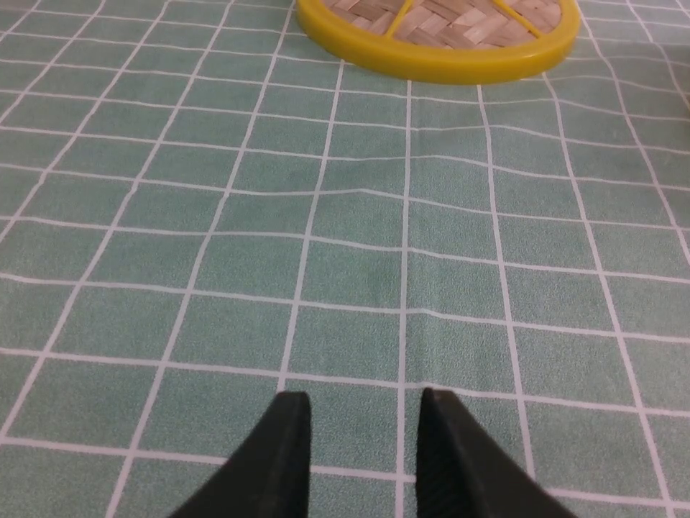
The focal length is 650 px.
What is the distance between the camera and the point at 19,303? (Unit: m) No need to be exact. 0.23 m.
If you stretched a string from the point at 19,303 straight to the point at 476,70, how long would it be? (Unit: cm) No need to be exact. 26 cm.
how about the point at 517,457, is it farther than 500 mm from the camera Nope.
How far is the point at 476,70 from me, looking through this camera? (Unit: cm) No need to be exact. 36 cm.
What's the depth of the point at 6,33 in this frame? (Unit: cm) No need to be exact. 39 cm.
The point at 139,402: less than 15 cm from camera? Nope.
